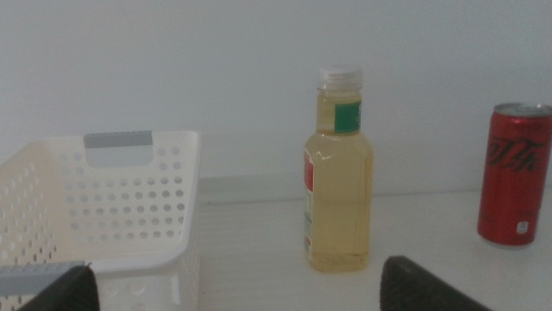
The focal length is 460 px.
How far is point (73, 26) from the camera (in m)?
0.55
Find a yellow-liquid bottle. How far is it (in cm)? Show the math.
Position in the image: (337, 146)
Opposite edges: (338, 67), (338, 271)
Size in the image = 271 − 67 = 204 px
Physical size ≈ 20.6 cm
Depth = focal length × physical size / size in the image = 460 × 20.6 / 204 = 46.5 cm
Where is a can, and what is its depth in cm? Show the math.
Position in the image: (521, 120)
Opposite edges: (506, 244), (523, 103)
Size in the image = √((523 − 506)² + (244 − 103)²) = 142 px
Physical size ≈ 14.7 cm
Depth = focal length × physical size / size in the image = 460 × 14.7 / 142 = 47.6 cm
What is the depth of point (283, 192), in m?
0.65
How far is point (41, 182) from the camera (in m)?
0.48
